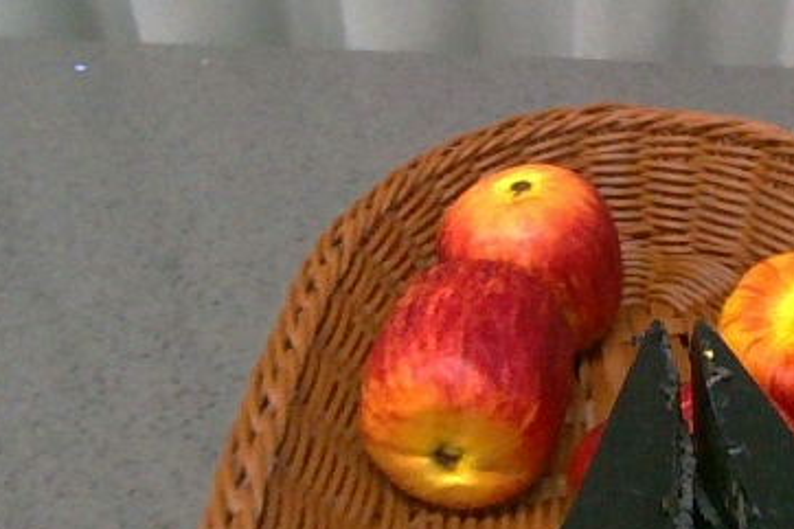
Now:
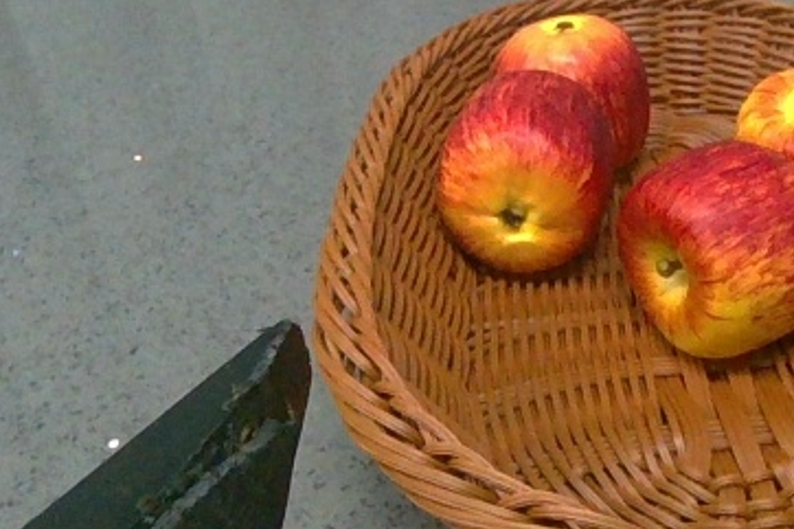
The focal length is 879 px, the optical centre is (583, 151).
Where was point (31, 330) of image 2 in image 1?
out of view
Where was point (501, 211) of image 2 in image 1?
[431, 452]
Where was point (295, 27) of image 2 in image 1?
[250, 115]
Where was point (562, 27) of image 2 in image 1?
[518, 189]
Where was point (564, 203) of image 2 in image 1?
[505, 447]
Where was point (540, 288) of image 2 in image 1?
[483, 524]
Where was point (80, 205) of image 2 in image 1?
out of view
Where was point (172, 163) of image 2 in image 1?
[88, 315]
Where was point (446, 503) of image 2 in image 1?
out of view
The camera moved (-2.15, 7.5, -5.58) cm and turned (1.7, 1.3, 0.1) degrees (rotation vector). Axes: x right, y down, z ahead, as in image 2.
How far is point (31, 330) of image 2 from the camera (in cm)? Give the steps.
In image 1: out of view, so can't triangulate
Depth by eye ≈ 31.6 cm
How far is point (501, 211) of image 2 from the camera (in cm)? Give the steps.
In image 1: (431, 452)
Lens distortion: small
Corrected for the turn = (431, 452) rotated by (-1.7, -1.3, -0.1) degrees = (409, 483)
Parallax in y = 483 - 211 = 272 px
Pixels from centre = 483 - 151 = 332 px
Depth = (focal length * move down - pixels from centre * move ahead) / parallax = (879 * 7.5 - 332 * (-5.58)) / 272 = (6592.5 - (-1852.56)) / 272 = 8445.06 / 272 = 31.0 cm
